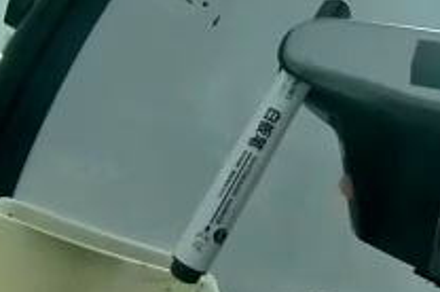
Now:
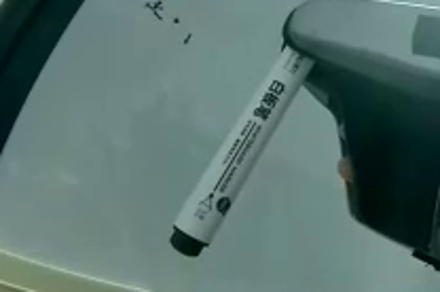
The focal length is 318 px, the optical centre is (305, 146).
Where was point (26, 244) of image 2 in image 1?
[62, 208]
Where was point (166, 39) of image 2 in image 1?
[195, 23]
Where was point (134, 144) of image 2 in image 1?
[165, 120]
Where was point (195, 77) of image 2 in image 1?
[224, 58]
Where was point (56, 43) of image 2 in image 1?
[93, 26]
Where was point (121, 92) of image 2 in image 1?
[154, 71]
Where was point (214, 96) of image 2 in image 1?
[242, 76]
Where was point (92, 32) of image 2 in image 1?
[126, 17]
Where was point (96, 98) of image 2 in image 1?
[130, 76]
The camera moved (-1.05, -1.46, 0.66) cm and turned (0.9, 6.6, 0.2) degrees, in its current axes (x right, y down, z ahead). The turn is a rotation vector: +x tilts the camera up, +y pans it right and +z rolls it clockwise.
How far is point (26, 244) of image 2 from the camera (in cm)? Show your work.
Match in image 1: (62, 208)
Lens distortion: too large to triangulate
Depth by eye ≈ 14.6 cm
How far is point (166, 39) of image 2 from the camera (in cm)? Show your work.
Match in image 1: (195, 23)
Lens distortion: too large to triangulate
Depth by eye ≈ 22.8 cm
